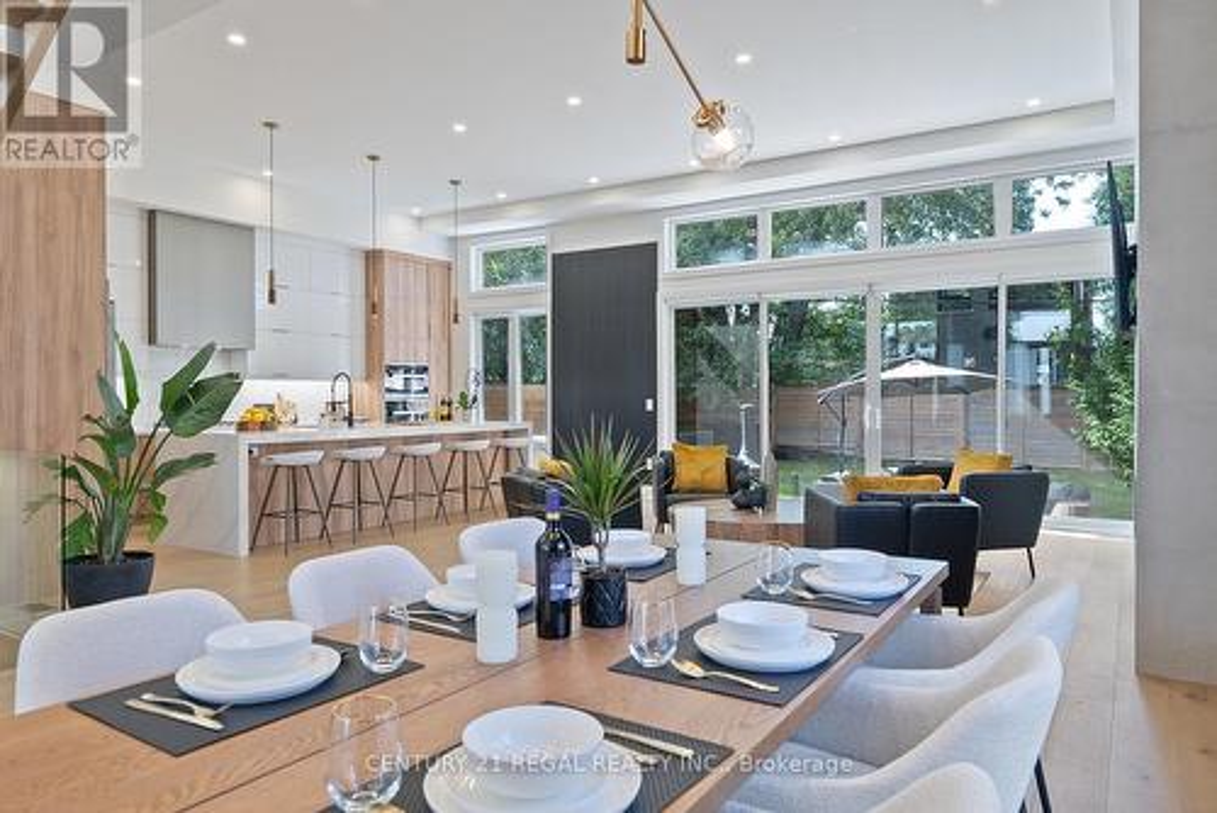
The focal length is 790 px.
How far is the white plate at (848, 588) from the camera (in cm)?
201.4
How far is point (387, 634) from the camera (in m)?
1.479
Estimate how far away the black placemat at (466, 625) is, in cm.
176.5
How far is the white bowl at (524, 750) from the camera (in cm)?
107.1
